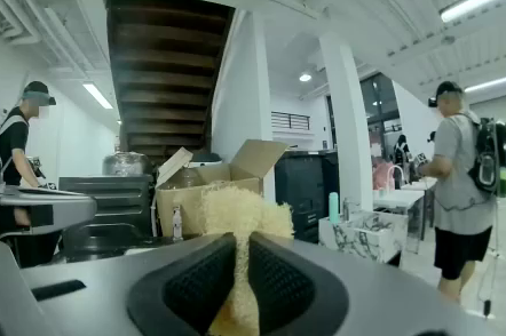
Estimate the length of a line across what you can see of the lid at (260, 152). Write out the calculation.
Actual span: about 26.0 cm
Opposite edges: (247, 171), (269, 141)
Apparent span = sqrt((269 - 247)^2 + (171 - 141)^2) = 37 px
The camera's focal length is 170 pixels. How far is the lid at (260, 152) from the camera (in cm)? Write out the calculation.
Depth = focal length * actual span / apparent span = 170 * 26.0 / 37 = 119.5 cm
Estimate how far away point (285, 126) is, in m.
5.06
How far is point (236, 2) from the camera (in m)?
1.30
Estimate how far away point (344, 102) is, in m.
1.50
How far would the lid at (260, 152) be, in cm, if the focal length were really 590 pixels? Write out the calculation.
Depth = focal length * actual span / apparent span = 590 * 26.0 / 37 = 414.6 cm
